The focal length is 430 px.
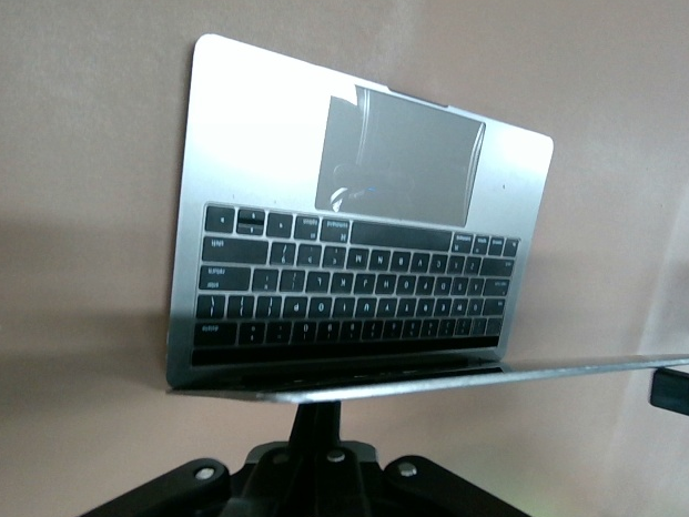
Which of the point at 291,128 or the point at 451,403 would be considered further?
the point at 451,403

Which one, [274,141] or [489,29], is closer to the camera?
[274,141]

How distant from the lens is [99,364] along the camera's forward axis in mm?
254

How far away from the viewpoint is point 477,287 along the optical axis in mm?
379

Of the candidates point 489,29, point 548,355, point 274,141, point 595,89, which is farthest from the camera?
point 548,355

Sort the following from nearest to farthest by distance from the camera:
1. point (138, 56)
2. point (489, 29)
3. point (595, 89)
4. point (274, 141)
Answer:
point (138, 56)
point (274, 141)
point (489, 29)
point (595, 89)

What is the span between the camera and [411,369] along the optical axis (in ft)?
1.198

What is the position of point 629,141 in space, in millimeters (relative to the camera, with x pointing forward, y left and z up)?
(439, -295, 121)

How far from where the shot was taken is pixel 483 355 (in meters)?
0.404

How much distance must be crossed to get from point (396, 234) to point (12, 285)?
23.9 centimetres

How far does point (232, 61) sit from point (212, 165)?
0.198ft

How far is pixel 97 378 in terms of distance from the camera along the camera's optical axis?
10.06 inches

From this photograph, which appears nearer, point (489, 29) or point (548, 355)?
point (489, 29)

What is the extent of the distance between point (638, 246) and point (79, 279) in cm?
54.9

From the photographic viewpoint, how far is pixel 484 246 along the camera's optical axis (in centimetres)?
37.1

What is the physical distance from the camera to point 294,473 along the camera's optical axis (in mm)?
111

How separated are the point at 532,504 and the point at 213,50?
58.7cm

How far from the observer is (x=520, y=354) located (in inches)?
17.23

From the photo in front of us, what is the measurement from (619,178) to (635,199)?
1.66 inches

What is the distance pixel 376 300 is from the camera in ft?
1.088

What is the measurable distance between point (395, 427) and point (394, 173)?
22.3 cm

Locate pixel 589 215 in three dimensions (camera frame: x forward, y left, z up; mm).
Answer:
(438, -252, 44)

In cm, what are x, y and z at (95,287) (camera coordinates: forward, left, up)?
(24.4, 14.1, -1.7)
